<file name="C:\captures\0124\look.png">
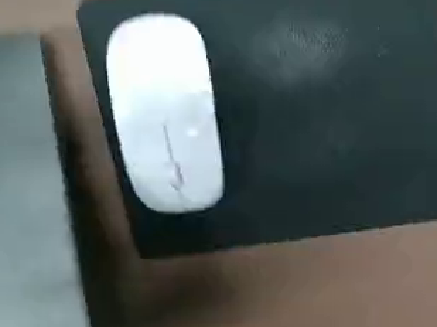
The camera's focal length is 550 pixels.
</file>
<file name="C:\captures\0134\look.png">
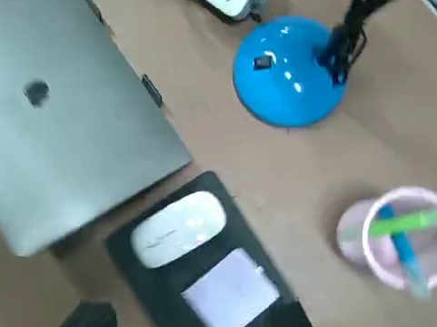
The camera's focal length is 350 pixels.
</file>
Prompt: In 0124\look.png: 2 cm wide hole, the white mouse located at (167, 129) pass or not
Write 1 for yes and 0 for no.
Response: 0

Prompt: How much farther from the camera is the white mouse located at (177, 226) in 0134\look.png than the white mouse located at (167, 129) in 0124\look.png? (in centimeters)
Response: 8 cm

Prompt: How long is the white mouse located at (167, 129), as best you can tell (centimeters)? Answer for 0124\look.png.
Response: 11 cm

